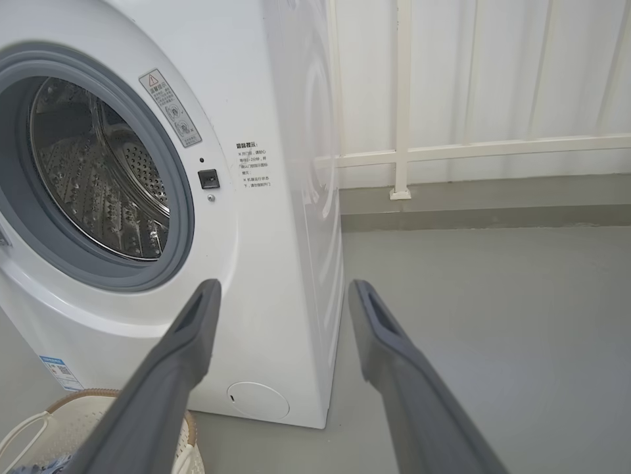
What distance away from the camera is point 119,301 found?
467 millimetres

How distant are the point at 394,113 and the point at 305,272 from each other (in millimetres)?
768

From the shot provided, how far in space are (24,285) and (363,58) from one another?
3.163 feet

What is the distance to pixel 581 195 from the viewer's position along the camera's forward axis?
980 mm

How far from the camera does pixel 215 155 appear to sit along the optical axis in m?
0.327

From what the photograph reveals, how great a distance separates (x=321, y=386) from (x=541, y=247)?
749mm

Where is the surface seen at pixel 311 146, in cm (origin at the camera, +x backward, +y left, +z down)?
(-40.5, 0.5, -11.4)

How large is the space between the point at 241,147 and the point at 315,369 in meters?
0.315

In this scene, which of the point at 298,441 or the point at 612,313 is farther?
the point at 612,313

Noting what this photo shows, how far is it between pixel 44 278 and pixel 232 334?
0.337 meters

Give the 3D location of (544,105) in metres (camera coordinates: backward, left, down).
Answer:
(-0.946, -0.636, -0.368)

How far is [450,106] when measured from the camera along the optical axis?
0.973 meters

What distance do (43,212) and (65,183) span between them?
0.087m

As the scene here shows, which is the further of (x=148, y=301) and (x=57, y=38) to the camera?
(x=148, y=301)

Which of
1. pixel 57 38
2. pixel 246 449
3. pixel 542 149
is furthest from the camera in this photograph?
pixel 542 149

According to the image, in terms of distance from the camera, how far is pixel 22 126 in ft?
1.324

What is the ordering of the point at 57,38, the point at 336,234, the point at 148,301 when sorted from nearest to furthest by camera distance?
1. the point at 57,38
2. the point at 148,301
3. the point at 336,234

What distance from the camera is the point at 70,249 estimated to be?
0.463m

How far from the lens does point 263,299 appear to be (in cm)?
39.2

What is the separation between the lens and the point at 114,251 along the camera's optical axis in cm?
51.6

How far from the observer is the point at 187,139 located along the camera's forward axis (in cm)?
32.2

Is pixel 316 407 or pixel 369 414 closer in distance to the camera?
pixel 316 407

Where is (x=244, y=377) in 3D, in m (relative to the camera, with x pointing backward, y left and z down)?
(-0.482, 0.108, 0.216)
